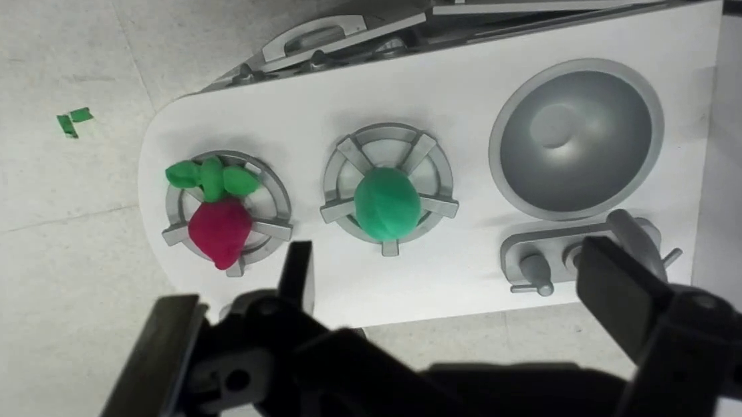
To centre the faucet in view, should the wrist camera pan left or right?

Right

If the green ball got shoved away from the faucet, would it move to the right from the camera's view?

No

